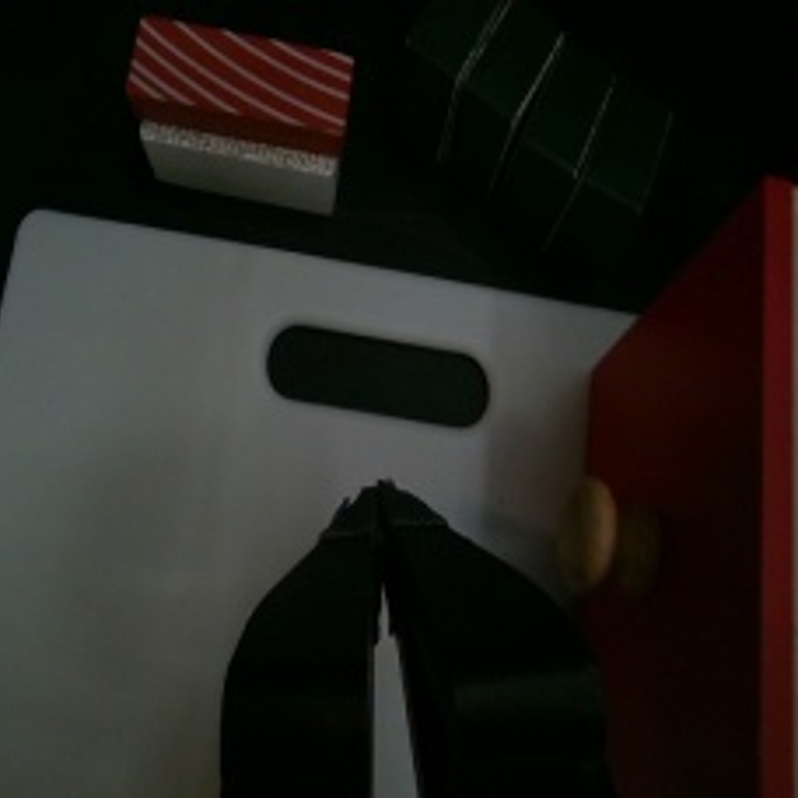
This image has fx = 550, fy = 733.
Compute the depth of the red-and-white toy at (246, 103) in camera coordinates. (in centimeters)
The depth is 20.3 cm.
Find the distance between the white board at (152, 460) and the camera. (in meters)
Around 0.201 m.
